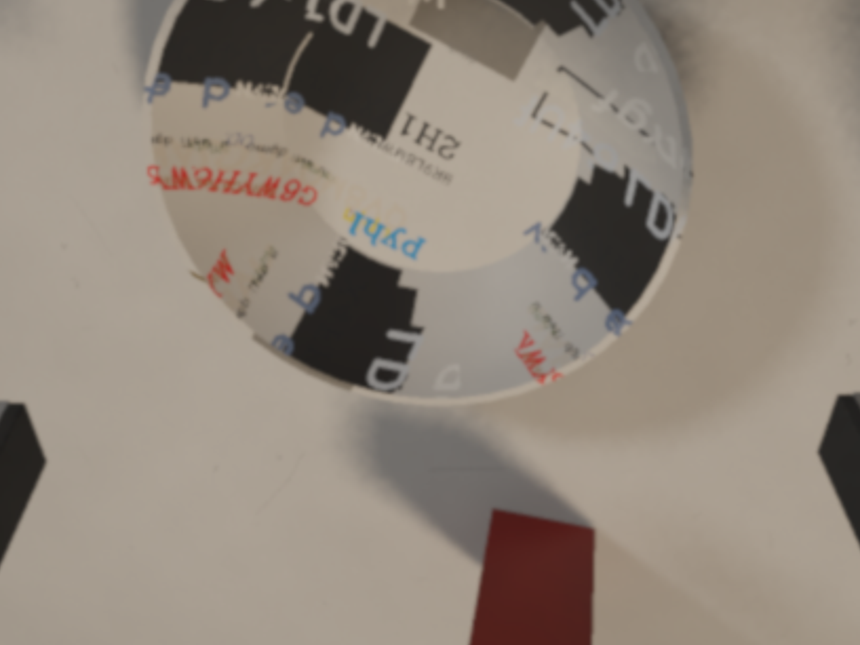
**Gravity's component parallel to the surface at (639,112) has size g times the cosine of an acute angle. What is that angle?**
40°

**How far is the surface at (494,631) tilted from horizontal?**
90°

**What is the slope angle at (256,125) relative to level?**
47°

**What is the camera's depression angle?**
57°

